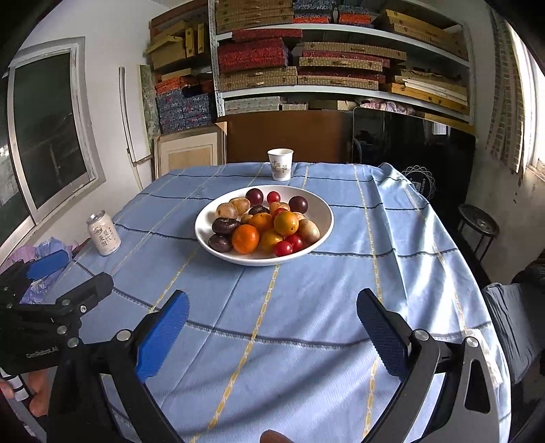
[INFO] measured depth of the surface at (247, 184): 598 mm
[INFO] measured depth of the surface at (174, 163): 1447 mm
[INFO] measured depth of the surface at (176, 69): 1249 mm
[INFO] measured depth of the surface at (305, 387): 175 mm
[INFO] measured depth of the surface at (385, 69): 984 mm
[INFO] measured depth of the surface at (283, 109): 1263 mm
